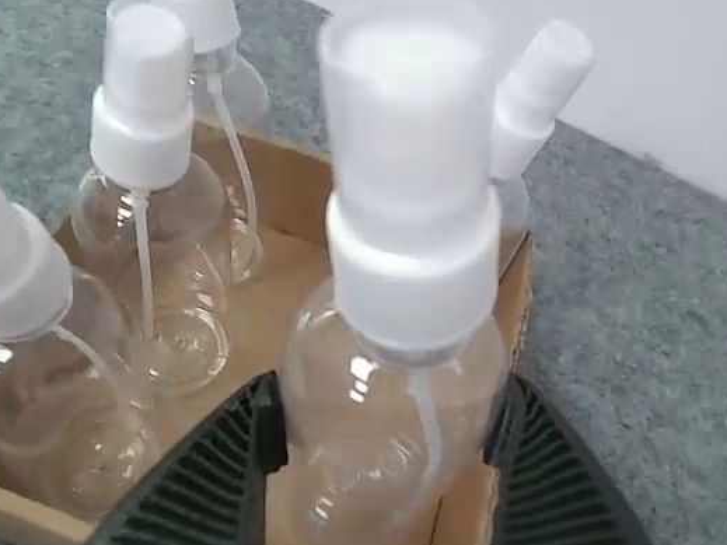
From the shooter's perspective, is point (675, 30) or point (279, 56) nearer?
point (675, 30)

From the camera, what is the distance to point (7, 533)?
0.609 feet

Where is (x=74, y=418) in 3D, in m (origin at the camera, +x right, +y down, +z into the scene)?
(-0.071, 0.036, 0.162)

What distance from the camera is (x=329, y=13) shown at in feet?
1.321

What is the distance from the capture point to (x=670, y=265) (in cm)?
31.6

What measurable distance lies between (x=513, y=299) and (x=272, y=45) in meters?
0.226

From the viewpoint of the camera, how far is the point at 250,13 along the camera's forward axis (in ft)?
1.267

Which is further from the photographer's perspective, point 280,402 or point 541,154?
point 541,154

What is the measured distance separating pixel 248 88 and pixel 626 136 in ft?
0.818

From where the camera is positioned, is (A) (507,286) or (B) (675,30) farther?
(B) (675,30)

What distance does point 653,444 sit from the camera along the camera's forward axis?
0.254 m

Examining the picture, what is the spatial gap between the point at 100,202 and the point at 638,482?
0.710ft

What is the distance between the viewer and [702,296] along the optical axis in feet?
1.005

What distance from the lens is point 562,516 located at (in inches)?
3.47

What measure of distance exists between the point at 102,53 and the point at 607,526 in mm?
342

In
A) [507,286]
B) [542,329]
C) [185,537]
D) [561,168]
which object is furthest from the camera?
[561,168]

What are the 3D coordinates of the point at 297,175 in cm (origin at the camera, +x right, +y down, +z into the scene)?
(-2.7, -3.9, 25.8)

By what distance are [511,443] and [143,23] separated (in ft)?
0.375

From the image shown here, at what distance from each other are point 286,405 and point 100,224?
0.087 meters

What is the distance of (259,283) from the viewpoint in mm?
270

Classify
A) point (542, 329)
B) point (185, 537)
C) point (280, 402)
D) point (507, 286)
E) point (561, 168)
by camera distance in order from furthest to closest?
1. point (561, 168)
2. point (542, 329)
3. point (507, 286)
4. point (280, 402)
5. point (185, 537)

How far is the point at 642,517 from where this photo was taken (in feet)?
0.775

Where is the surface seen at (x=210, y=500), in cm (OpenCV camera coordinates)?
(-2.2, 3.3, 9.3)
